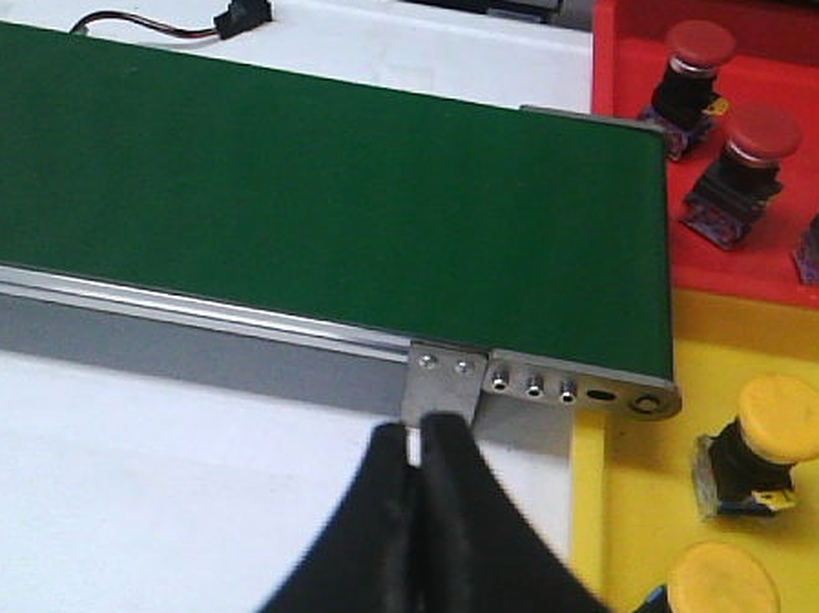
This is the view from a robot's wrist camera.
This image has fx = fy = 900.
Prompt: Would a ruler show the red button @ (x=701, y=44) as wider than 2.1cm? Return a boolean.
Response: true

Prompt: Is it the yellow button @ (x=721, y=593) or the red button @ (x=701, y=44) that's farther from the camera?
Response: The red button sits farther back.

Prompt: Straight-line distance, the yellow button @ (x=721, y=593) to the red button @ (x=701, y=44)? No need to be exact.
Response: 30cm or so.

